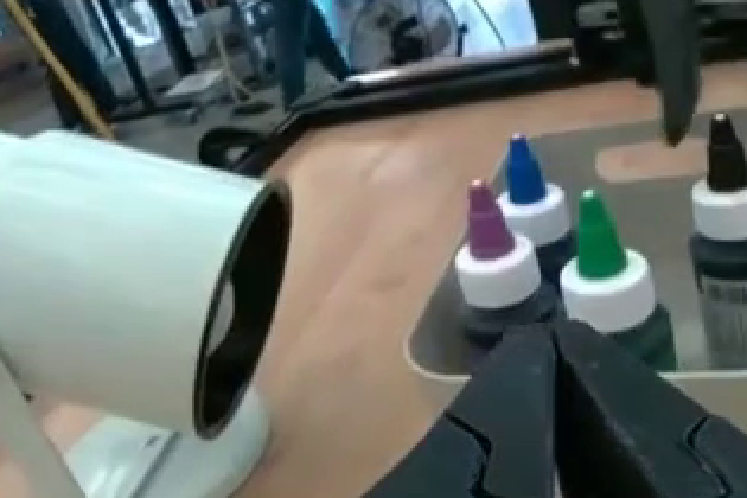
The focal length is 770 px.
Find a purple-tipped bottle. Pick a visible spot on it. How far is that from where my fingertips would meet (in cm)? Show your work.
Where the fingertips would meet: at (541, 342), depth ≈ 11.0 cm
Purple-tipped bottle: at (508, 297), depth ≈ 25.5 cm
Ahead = object depth - fingertip depth = 25.5 - 11.0 = 14.5 cm
Right of the fingertips ≈ 0.3 cm
Down from the fingertips ≈ 1.1 cm
Distance = sqrt(ahead^2 + right^2 + down^2) = sqrt(14.5^2 + 0.3^2 + 1.1^2) = 14.5 cm
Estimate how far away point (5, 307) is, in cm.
26.8
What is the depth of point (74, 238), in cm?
27.1
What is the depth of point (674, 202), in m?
0.391
